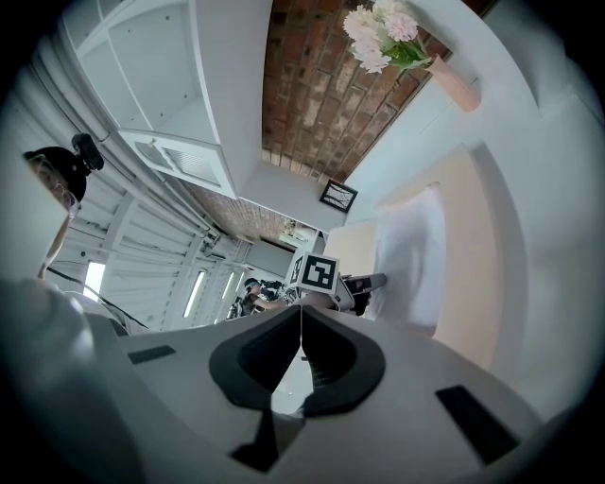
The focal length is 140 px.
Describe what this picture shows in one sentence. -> A fisheye view past a gripper's dark jaws shows a tilted indoor space with a brick wall, pale flowers in a vase, white cabinets, a cube with a black-and-white marker, and people in the room.
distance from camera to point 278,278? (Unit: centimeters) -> Roughly 269.7 centimetres from the viewpoint.
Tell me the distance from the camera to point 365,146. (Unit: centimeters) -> Somewhere near 50.0 centimetres.
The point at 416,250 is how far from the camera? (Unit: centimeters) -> The camera is 23.1 centimetres from the point at 416,250.
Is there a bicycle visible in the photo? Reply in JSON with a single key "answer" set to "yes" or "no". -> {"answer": "no"}
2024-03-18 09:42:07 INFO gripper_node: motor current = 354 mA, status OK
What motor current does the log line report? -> 354 mA
